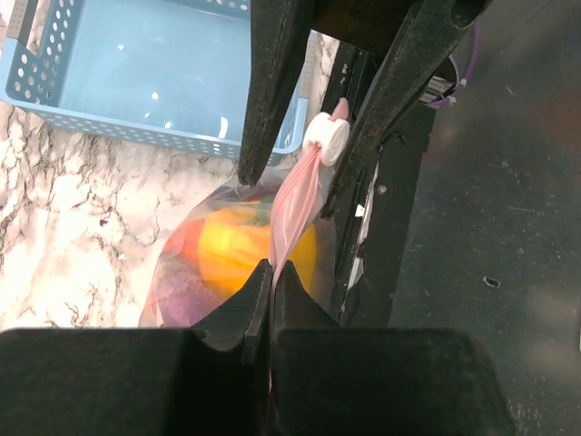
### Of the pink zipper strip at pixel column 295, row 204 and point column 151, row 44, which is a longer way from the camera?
point column 151, row 44

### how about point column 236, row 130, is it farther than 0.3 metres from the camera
yes

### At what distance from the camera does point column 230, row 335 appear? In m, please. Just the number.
0.073

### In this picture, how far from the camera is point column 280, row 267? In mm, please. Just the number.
123

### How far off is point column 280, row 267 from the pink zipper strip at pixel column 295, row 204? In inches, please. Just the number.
0.9

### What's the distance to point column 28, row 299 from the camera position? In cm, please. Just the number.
38.7

